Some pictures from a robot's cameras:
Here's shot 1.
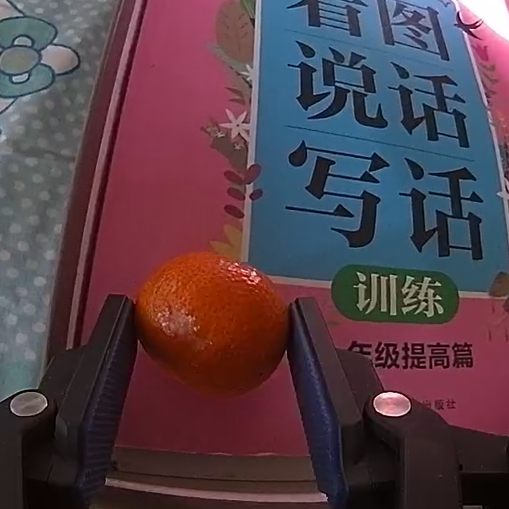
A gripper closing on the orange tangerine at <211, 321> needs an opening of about 0.037 m.
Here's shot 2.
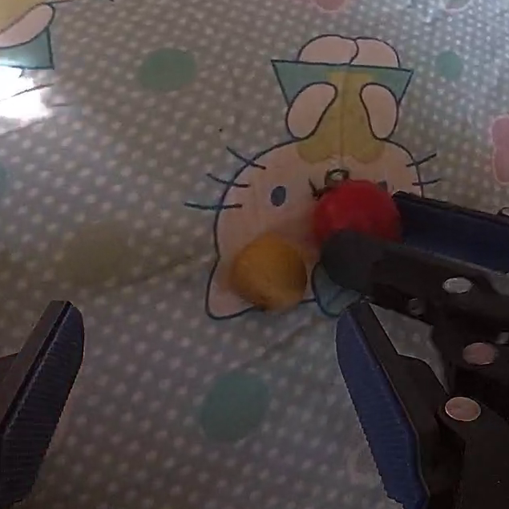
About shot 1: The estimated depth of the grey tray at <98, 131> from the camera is 0.149 m.
